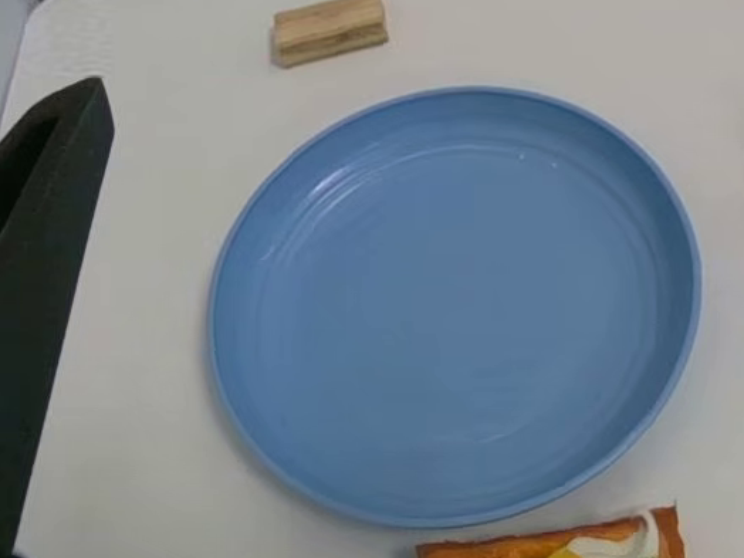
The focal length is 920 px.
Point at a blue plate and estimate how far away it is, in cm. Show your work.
Pixel: (456, 279)
Opposite edges: (210, 307), (697, 307)
Size in the image = 697 - 210 = 487 px
Real size ≈ 19.6 cm
Depth = focal length · real size / size in the image = 920 · 19.6 / 487 = 37.0 cm
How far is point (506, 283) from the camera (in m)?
0.384
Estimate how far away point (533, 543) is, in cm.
29.8
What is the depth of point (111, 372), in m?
0.409
